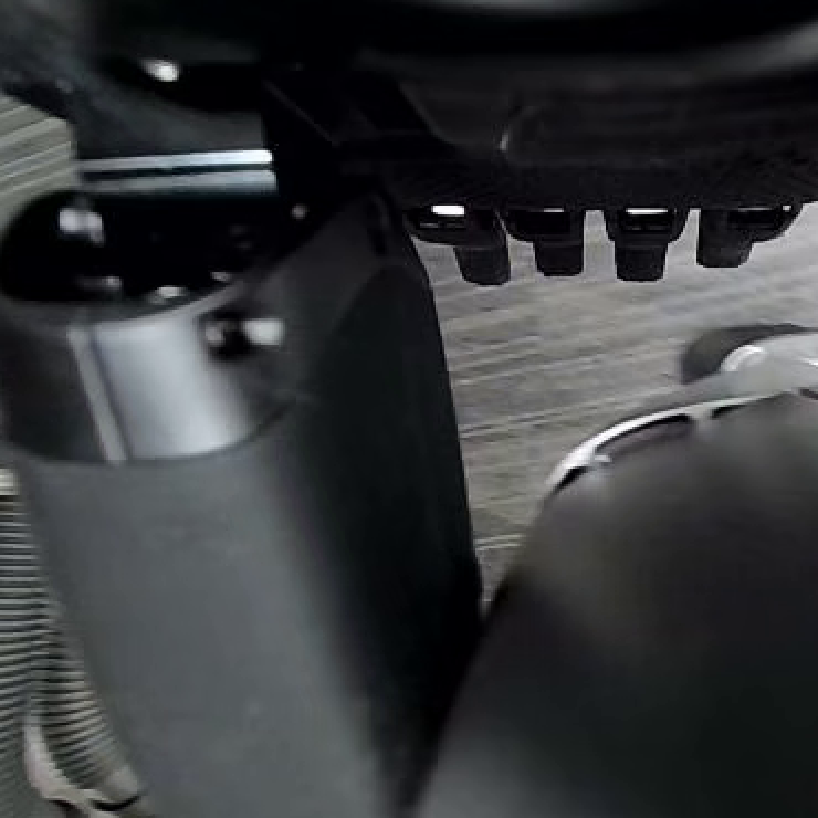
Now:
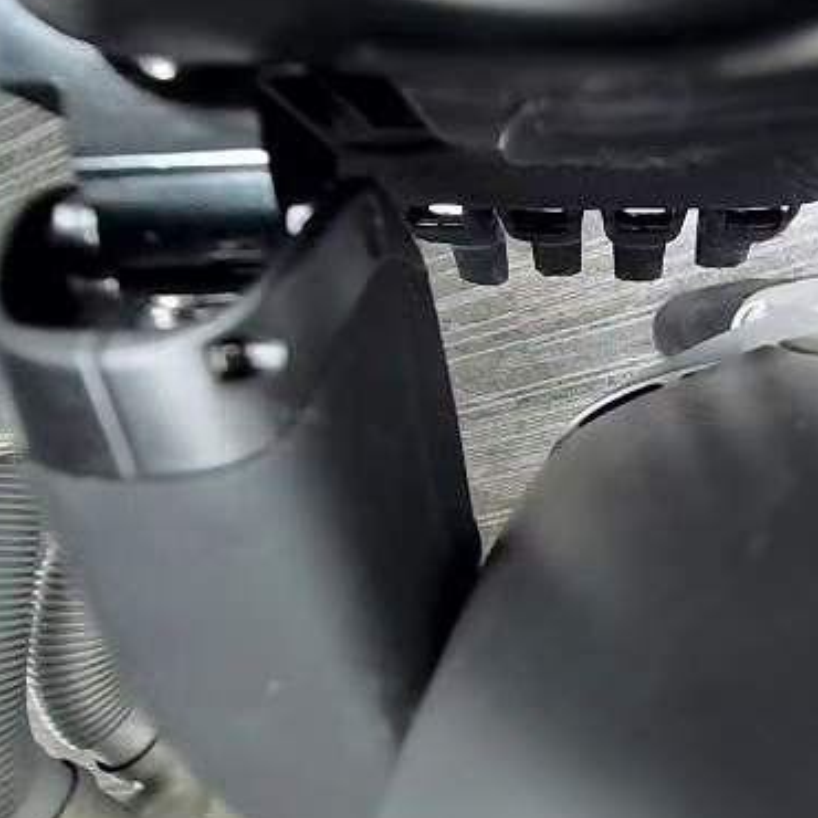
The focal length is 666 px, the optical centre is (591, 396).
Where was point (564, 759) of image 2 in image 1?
out of view
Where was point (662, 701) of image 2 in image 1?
out of view
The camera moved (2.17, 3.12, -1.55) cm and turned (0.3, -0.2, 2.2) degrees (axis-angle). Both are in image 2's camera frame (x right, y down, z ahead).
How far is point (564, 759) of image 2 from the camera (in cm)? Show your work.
Same point in image 1: out of view, so can't triangulate
Estimated depth ≈ 6.1 cm
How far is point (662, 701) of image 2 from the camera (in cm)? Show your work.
Same point in image 1: out of view, so can't triangulate
Estimated depth ≈ 6.4 cm
